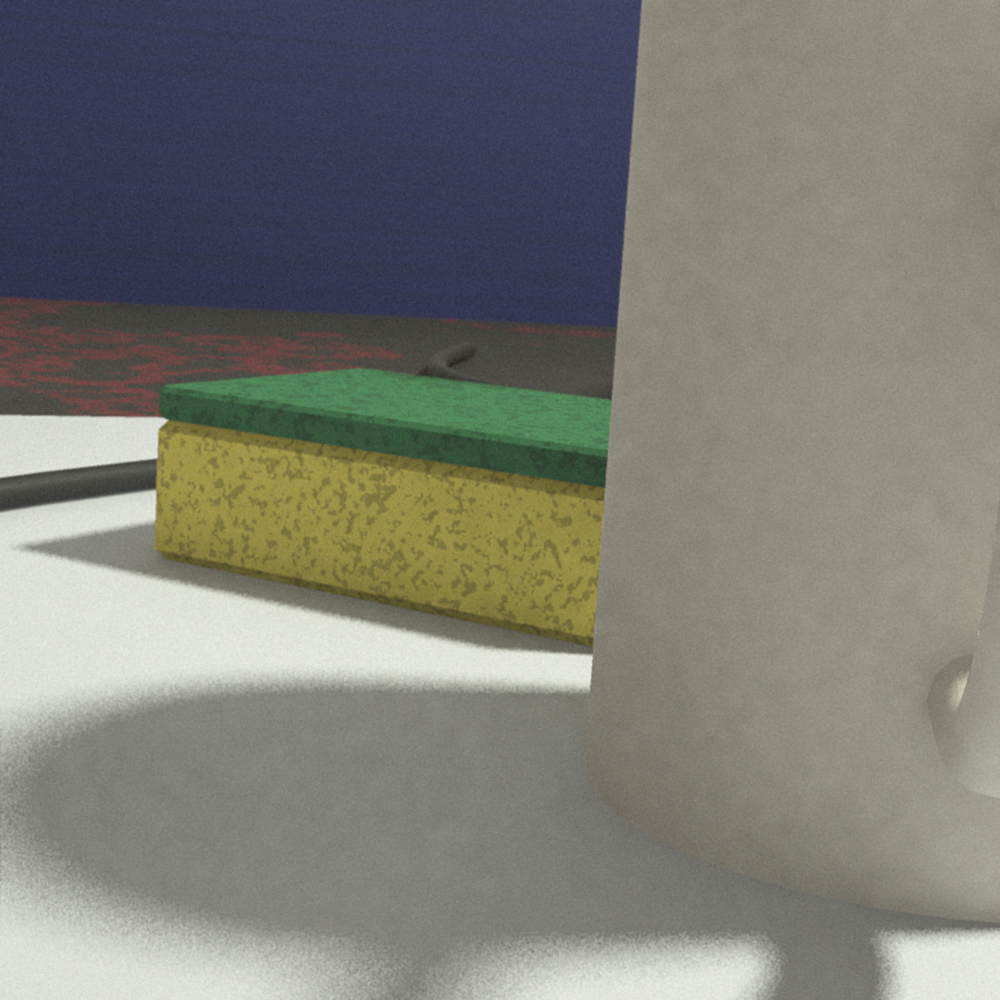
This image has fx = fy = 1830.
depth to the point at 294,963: 16.7 centimeters
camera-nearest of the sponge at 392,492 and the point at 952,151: The point at 952,151
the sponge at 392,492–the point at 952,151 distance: 14.6 centimeters
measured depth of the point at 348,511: 31.0 centimeters
